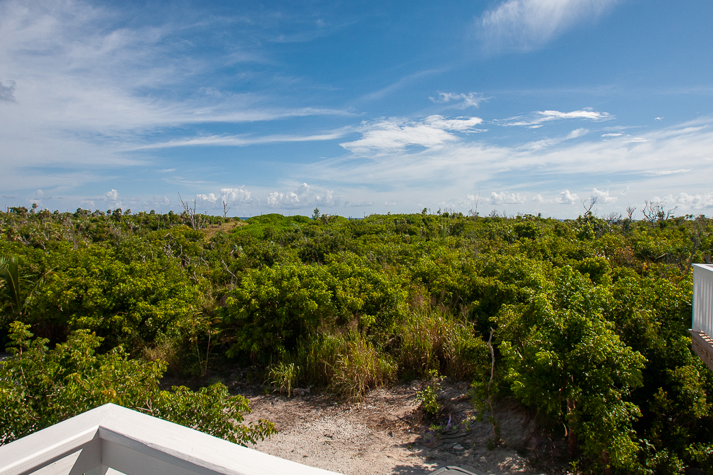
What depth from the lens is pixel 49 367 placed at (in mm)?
4241

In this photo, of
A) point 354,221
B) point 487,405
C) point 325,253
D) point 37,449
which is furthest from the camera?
point 354,221

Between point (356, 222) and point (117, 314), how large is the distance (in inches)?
675

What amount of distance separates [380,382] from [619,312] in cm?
428

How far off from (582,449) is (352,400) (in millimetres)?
3724

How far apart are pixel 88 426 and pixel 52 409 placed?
3.52 metres

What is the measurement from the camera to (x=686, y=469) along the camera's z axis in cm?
571

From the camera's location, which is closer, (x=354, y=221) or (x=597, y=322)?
(x=597, y=322)

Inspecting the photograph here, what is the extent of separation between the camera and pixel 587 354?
5.00 meters

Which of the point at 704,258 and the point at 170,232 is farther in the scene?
the point at 170,232

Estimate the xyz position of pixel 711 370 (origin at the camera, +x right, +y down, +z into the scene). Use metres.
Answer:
(4.92, 1.85, 5.80)

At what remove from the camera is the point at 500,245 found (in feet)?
44.1

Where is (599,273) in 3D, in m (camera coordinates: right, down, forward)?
(5.19, 0.76, 8.89)

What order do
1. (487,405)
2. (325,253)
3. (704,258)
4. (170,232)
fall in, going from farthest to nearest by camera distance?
(170,232) > (325,253) > (704,258) > (487,405)

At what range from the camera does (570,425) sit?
533 cm

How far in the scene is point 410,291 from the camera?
33.2 ft

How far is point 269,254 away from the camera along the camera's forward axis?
41.9 feet

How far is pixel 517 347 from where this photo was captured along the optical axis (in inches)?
263

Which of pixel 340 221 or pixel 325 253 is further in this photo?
pixel 340 221

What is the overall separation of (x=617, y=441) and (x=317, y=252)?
11.5 meters

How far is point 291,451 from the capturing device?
6.49 metres

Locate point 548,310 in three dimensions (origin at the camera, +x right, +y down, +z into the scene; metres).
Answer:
(2.44, 0.93, 5.35)

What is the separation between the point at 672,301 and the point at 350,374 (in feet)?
18.5
